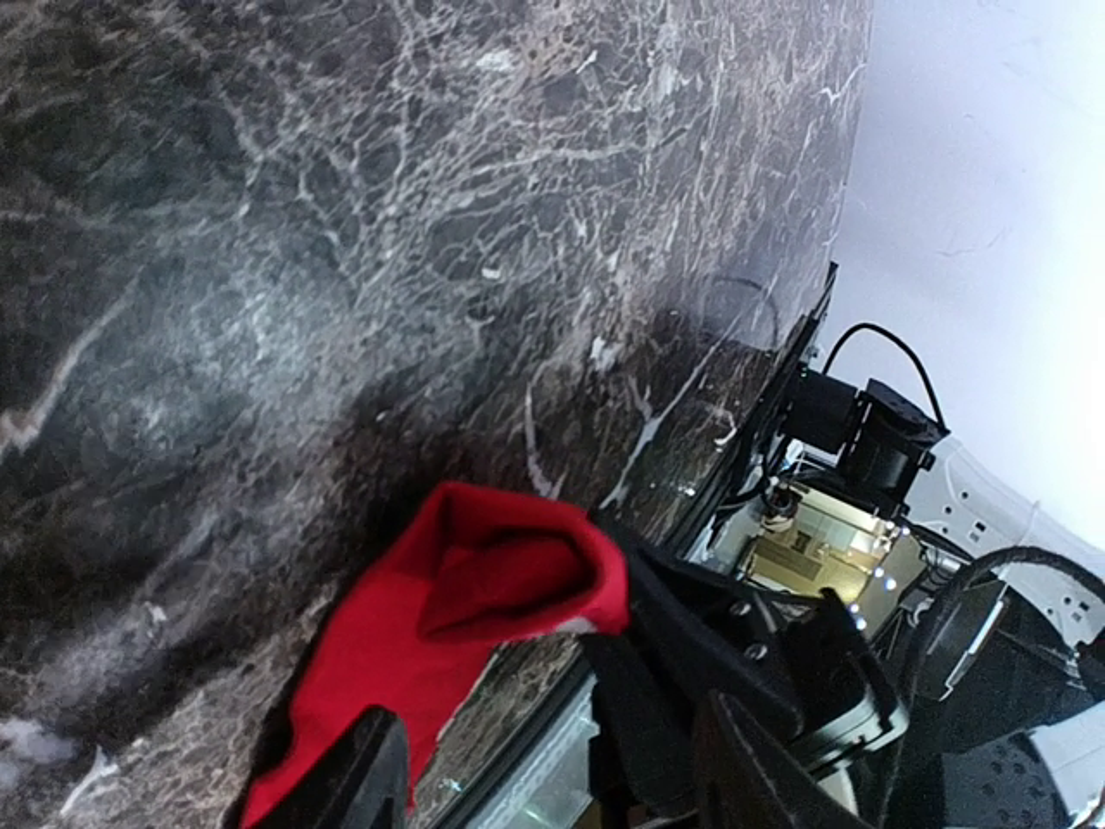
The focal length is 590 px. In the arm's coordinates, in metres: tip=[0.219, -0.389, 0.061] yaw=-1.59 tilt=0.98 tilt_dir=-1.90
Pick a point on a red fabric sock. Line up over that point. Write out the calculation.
Red fabric sock: pixel (492, 569)
Where the gripper would land: (363, 598)
Gap right in the picture ≈ 0.019 m
Gap up in the picture ≈ 0.002 m
Picture right, in the arm's axes = (cos(yaw), sin(yaw)) = (cos(-1.59), sin(-1.59)) = (-0.019, -1.000)
Picture up, in the arm's axes = (-sin(yaw), cos(yaw)) = (1.000, -0.019)
Move = gap right * picture right + gap up * picture up = 0.019 * (-0.019, -1.000) + 0.002 * (1.000, -0.019) = (0.002, -0.019) m
New position = tip + move = (0.219, -0.389) + (0.002, -0.019) = (0.221, -0.408) m
Length of the move = sqrt(0.002^2 + (-0.019)^2) = 0.019 m
Already lined up (within 0.02 m)? 0.019 < 0.02, so yes
